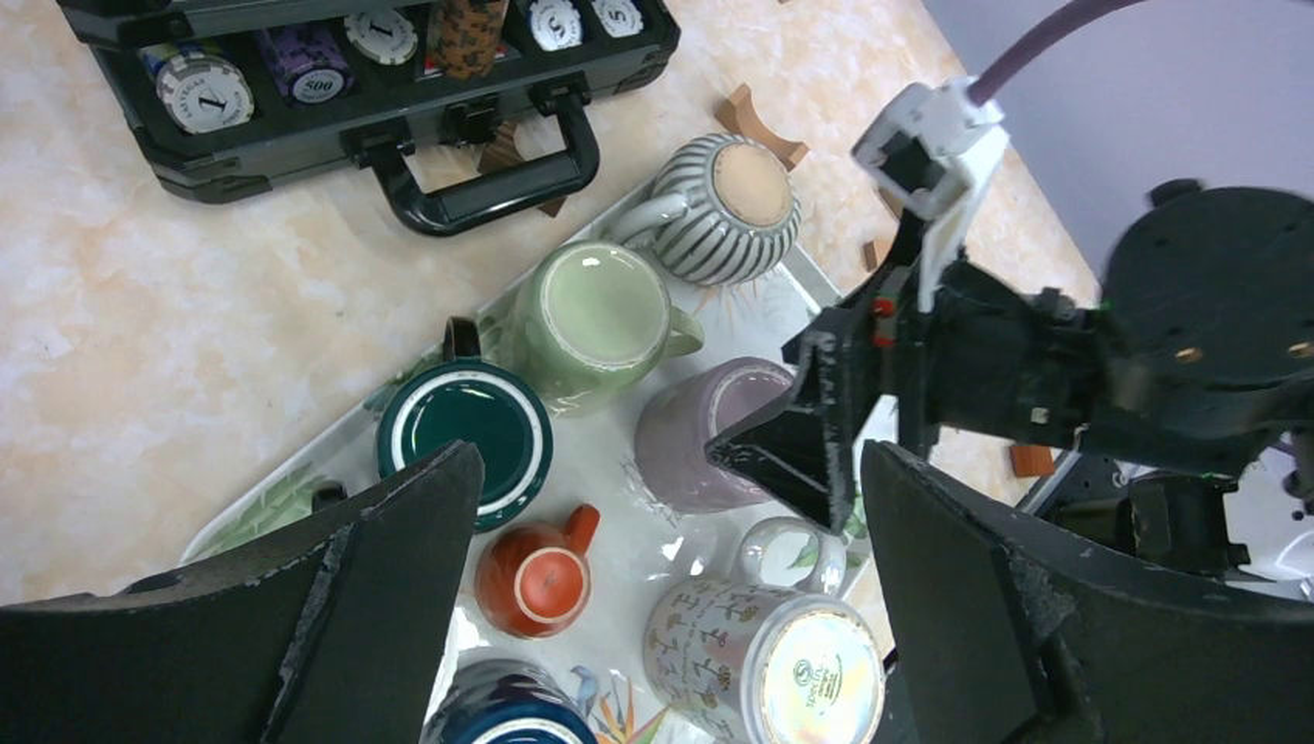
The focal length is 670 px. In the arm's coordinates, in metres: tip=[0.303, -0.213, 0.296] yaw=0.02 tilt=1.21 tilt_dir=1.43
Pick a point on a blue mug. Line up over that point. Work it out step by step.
Blue mug: at (504, 706)
Going straight down, the gripper lands at: (512, 528)
Error right in the image ≈ 0.002 m
Error up in the image ≈ -0.078 m
Image right, in the arm's axes = (cos(yaw), sin(yaw)) = (cos(0.02), sin(0.02)) = (1.000, 0.020)
Image up, in the arm's axes = (-sin(yaw), cos(yaw)) = (-0.020, 1.000)
Move = error right × image right + error up × image up = 0.002 × (1.000, 0.020) + (-0.078) × (-0.020, 1.000) = (0.004, -0.078) m
Goal = tip + move = (0.303, -0.213) + (0.004, -0.078) = (0.307, -0.291) m
Length of the move = √(0.004² + (-0.078)²) = 0.078 m
Lined up before moving (within 0.02 m)? 0.078 ≥ 0.02, so no
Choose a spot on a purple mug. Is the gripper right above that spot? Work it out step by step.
Purple mug: at (704, 403)
Going straight down, the gripper lands at: (512, 528)
Error right in the image ≈ 0.101 m
Error up in the image ≈ 0.072 m
Image right, in the arm's axes = (cos(yaw), sin(yaw)) = (cos(0.02), sin(0.02)) = (1.000, 0.020)
Image up, in the arm's axes = (-sin(yaw), cos(yaw)) = (-0.020, 1.000)
Move = error right × image right + error up × image up = 0.101 × (1.000, 0.020) + 0.072 × (-0.020, 1.000) = (0.100, 0.074) m
Goal = tip + move = (0.303, -0.213) + (0.100, 0.074) = (0.403, -0.139) m
Length of the move = √(0.100² + 0.074²) = 0.124 m
Lined up (within 0.02 m)? 0.124 ≥ 0.02, so no
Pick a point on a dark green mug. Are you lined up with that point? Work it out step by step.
Dark green mug: at (467, 402)
Going straight down, the gripper lands at: (512, 528)
Error right in the image ≈ -0.027 m
Error up in the image ≈ 0.058 m
Image right, in the arm's axes = (cos(yaw), sin(yaw)) = (cos(0.02), sin(0.02)) = (1.000, 0.020)
Image up, in the arm's axes = (-sin(yaw), cos(yaw)) = (-0.020, 1.000)
Move = error right × image right + error up × image up = -0.027 × (1.000, 0.020) + 0.058 × (-0.020, 1.000) = (-0.028, 0.057) m
Goal = tip + move = (0.303, -0.213) + (-0.028, 0.057) = (0.275, -0.156) m
Length of the move = √((-0.028)² + 0.057²) = 0.064 m
Lined up (within 0.02 m)? 0.064 ≥ 0.02, so no
